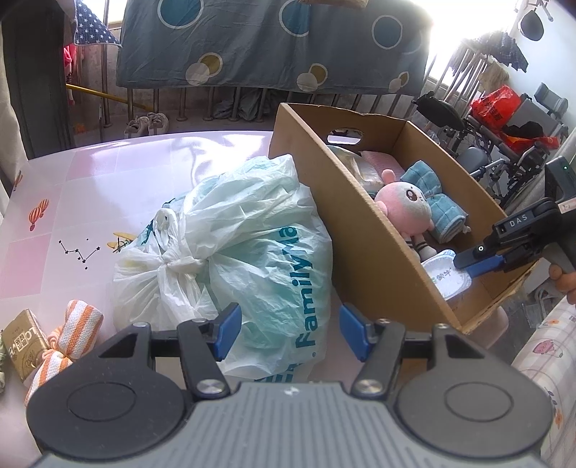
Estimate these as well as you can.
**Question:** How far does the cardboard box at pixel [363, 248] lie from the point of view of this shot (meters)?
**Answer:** 0.255 meters

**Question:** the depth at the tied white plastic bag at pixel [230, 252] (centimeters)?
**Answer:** 21.1 centimeters

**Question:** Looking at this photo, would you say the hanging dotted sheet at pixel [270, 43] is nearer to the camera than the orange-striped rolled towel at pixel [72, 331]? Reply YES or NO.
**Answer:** NO

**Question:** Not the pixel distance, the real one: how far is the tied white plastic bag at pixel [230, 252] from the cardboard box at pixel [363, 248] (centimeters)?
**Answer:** 12.6 centimeters

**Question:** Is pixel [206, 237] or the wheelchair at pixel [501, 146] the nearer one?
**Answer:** pixel [206, 237]

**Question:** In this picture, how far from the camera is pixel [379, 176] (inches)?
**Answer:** 17.2 inches

